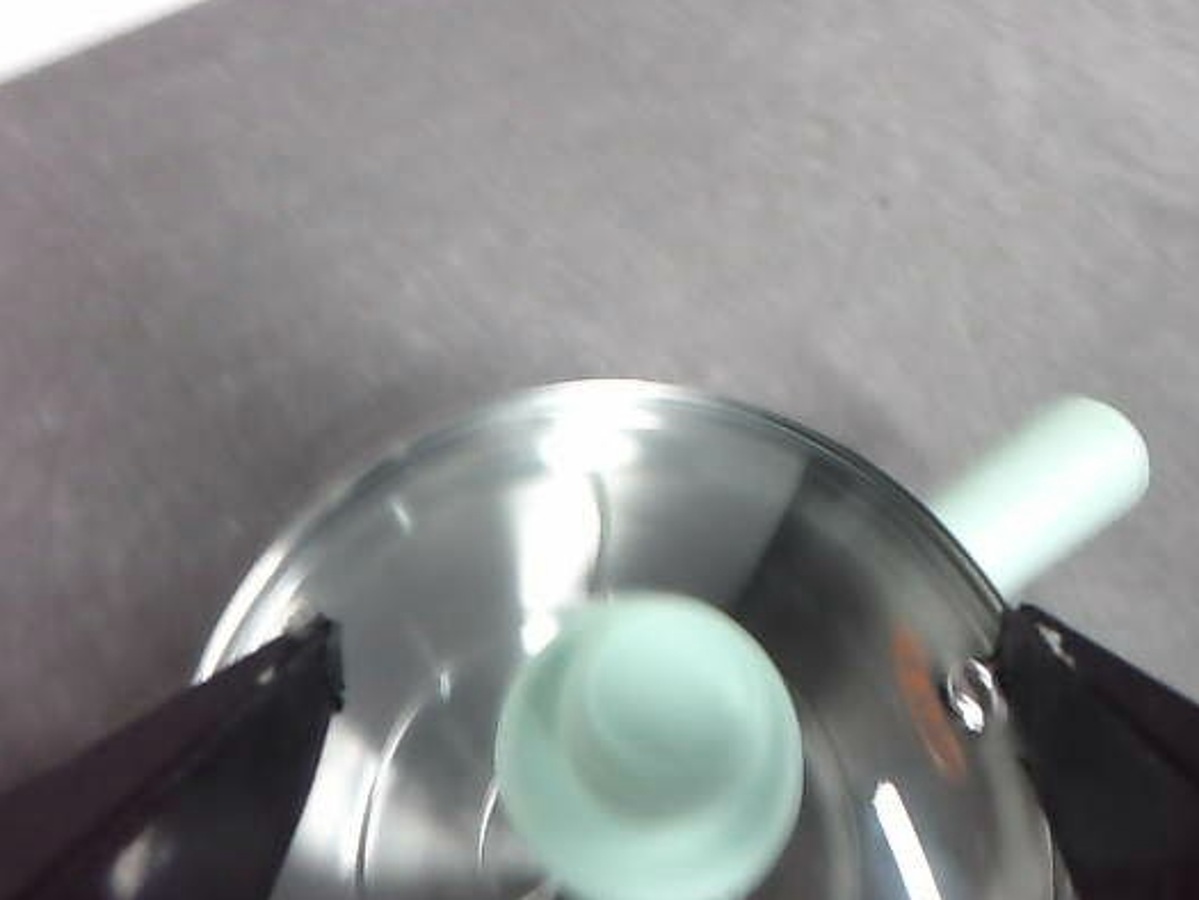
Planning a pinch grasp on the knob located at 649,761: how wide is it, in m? 0.048 meters wide.
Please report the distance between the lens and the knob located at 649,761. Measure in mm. That's 146 millimeters.
